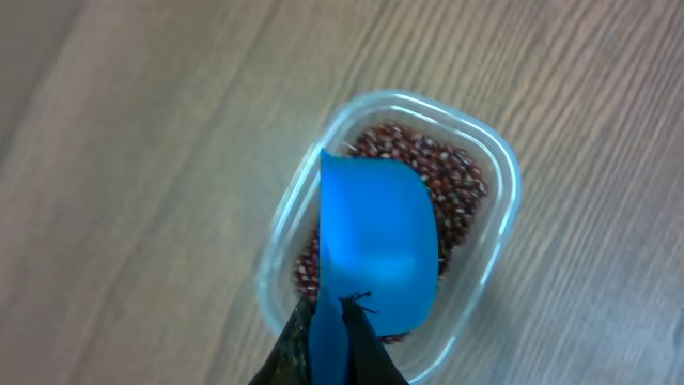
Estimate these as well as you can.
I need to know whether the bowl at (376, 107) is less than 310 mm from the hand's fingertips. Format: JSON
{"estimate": true}
